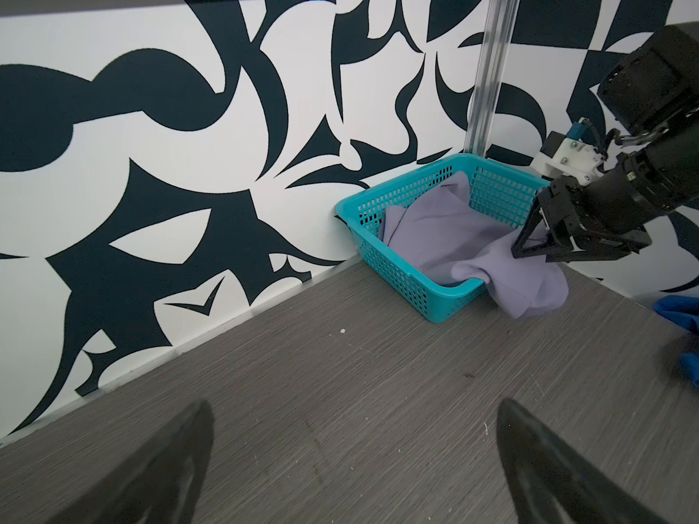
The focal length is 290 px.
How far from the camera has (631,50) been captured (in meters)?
0.406

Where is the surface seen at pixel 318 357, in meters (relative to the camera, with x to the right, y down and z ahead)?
(-0.044, 0.126, 0.418)

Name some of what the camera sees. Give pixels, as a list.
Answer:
- basket [396, 272]

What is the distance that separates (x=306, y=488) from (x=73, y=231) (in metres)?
0.363

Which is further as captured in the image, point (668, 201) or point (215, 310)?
point (215, 310)

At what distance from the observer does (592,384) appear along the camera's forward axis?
37.4 cm

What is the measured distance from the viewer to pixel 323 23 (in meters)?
0.369

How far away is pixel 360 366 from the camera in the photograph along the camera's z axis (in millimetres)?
405

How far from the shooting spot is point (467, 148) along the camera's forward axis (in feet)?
2.136

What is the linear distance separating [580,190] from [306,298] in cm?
38.9

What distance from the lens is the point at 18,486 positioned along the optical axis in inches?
12.54

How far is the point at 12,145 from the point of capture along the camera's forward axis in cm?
26.5

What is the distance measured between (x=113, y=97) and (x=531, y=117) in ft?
2.097

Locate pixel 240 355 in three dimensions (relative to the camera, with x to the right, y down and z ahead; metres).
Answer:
(-0.158, 0.126, 0.427)

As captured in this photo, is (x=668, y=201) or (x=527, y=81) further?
(x=527, y=81)

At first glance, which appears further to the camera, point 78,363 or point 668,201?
point 78,363

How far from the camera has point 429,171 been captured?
603mm

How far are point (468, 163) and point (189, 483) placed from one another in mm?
673
